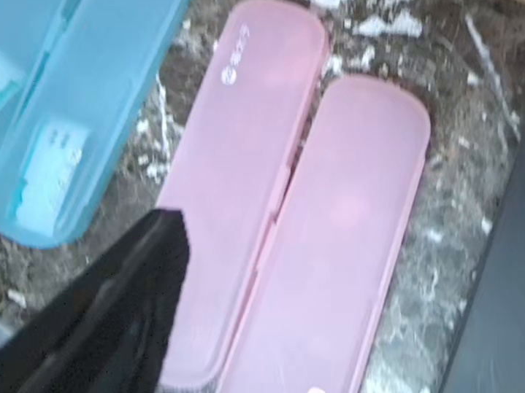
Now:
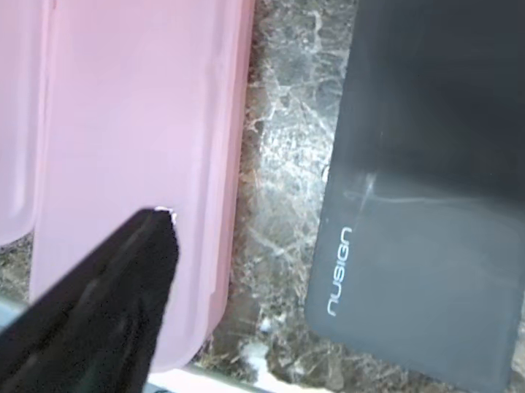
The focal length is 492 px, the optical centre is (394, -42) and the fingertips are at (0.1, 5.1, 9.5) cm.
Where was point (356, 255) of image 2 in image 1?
out of view
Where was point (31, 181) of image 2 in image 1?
[221, 344]
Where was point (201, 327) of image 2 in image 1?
out of view
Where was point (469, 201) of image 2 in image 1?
out of view
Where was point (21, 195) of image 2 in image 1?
[211, 353]
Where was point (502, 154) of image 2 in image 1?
out of view
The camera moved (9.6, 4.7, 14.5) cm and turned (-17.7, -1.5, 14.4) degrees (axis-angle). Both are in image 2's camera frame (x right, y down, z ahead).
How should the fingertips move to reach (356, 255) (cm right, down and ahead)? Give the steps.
Same point in image 1: out of view, so can't triangulate
Estimated depth ≈ 16.0 cm
Right of the camera ≈ -1.2 cm
Down from the camera ≈ 9.0 cm
Offset = (right, down, depth) - fingertips = (-1.2, 9.0, 16.0) - (0.1, 5.1, 9.5) = (-1.3, 3.9, 6.5) cm
Between the fingers? no
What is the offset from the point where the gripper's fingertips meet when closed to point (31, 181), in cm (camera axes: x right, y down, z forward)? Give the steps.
Same point in image 1: (221, 344)
Lens distortion: small
Without the rotation = (221, 344) rotated by (17.7, 1.5, -14.4) degrees = (330, 163)
Disparity in x = 330 - 31 = 299 px
Pixels from centre = 330 - 394 = -64 px
Depth = (focal length * move right - pixels from centre * move ahead) / disparity = (492 * 9.6 - (-64) * 14.5) / 299 = (4723.2 - (-928)) / 299 = 5651.2 / 299 = 18.9 cm
Right of the camera ≈ -14.0 cm
Down from the camera ≈ 8.0 cm
Offset = (right, down, depth) - fingertips = (-14.0, 8.0, 18.9) - (0.1, 5.1, 9.5) = (-14.1, 2.9, 9.4) cm
Between the fingers? no
